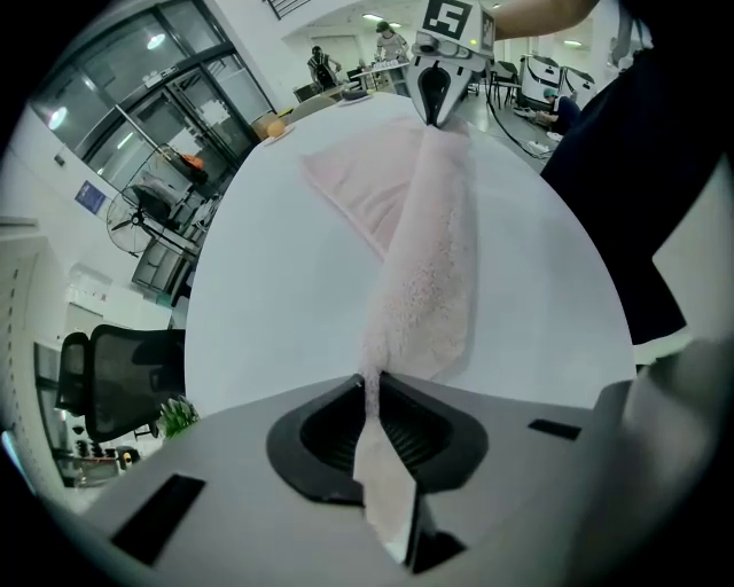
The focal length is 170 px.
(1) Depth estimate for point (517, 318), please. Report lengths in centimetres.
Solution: Roughly 12.1 centimetres
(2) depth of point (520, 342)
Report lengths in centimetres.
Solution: Roughly 11.4 centimetres
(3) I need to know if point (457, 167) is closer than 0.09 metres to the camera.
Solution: Nope
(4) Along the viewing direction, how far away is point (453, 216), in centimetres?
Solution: Roughly 15.9 centimetres
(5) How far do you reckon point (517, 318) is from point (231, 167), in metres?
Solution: Roughly 4.160 metres
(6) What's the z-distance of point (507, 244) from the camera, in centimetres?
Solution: Roughly 14.5 centimetres
